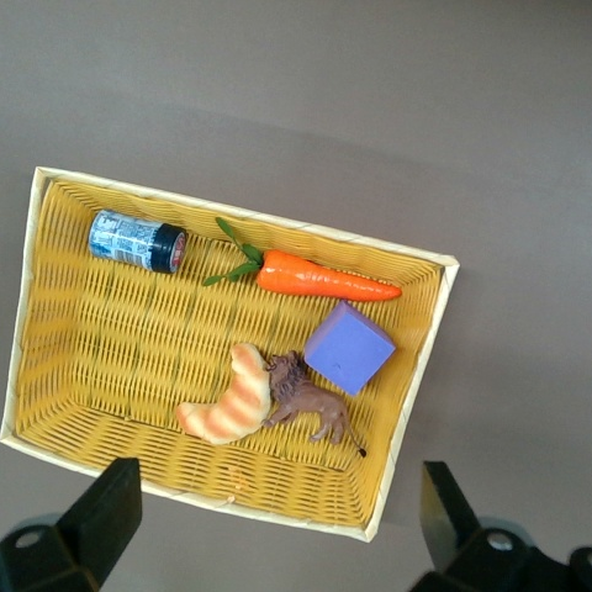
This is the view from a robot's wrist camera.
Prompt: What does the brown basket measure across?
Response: ~0.38 metres

